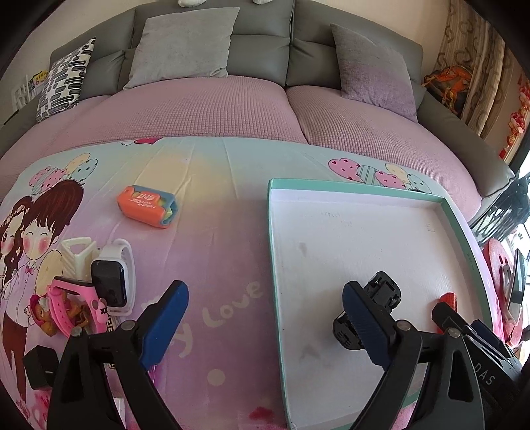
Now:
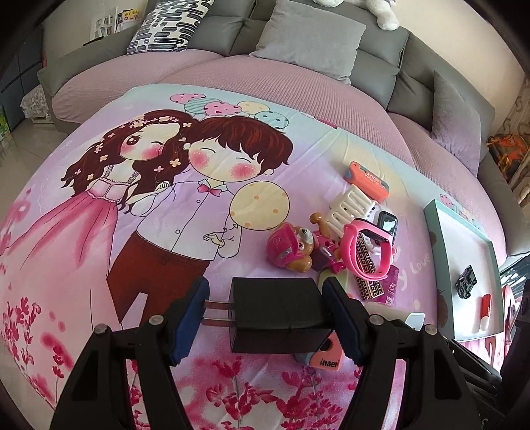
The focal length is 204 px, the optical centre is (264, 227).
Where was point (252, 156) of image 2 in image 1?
[50, 227]
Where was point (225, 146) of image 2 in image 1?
[39, 223]
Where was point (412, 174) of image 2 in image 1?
[266, 152]
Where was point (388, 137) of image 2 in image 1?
[249, 117]
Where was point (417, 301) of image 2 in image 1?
[218, 371]
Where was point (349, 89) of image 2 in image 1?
[219, 82]
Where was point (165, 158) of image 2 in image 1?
[14, 249]
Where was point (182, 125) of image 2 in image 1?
[25, 212]
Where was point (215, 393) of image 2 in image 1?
out of view
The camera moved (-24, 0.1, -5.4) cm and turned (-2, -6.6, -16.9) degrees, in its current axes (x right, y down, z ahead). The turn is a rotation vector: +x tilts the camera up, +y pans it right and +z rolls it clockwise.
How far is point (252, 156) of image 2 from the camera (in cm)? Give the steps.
Same point in image 1: (50, 227)
Lens distortion: too large to triangulate
Estimated depth ≈ 24.1 cm
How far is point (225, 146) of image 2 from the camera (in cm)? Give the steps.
Same point in image 1: (39, 223)
Lens distortion: too large to triangulate
Estimated depth ≈ 24.1 cm
